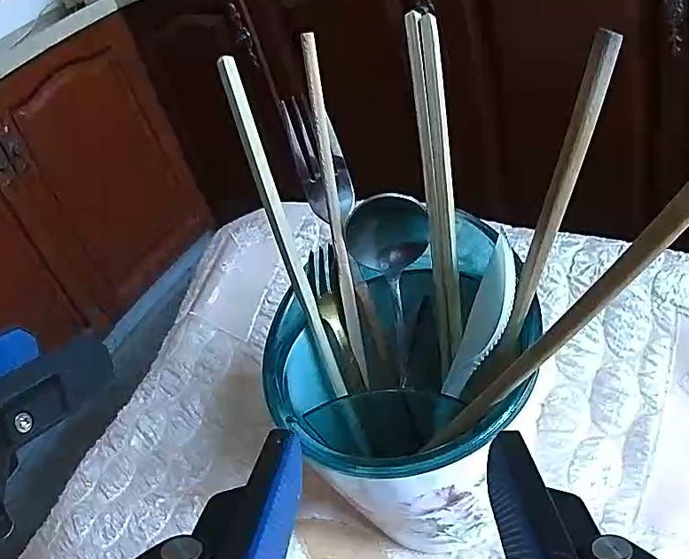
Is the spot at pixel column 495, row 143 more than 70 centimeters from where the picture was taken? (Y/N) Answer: Y.
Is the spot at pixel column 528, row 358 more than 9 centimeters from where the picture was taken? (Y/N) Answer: Y.
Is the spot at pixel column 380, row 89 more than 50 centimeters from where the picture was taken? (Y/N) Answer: Y.
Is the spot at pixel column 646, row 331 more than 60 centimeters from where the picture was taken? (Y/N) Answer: N.
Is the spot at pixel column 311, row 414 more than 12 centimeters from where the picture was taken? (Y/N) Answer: Y.
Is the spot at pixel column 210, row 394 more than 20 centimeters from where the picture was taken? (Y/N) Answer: Y.
